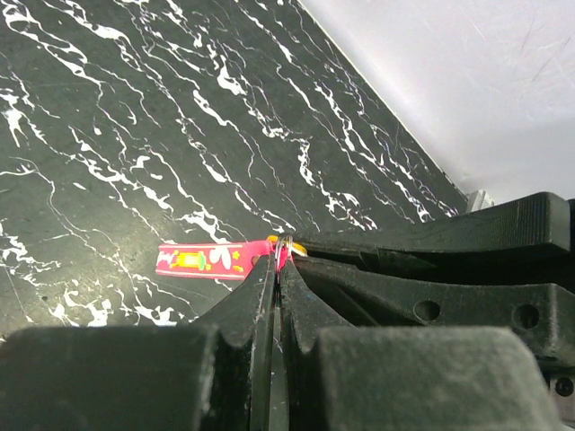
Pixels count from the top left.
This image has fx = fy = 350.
- How far back from the lens is the surface at x=427, y=270? Round it.
- 16cm
- Work out how far the surface at x=144, y=107 is from the camera's viewpoint. Round it.
- 37cm
- in the picture how much farther away the surface at x=151, y=111 is than the surface at x=66, y=166
Round it.
- 6cm
- Tell me the distance from the viewpoint to the surface at x=363, y=87. Round it.
- 58cm
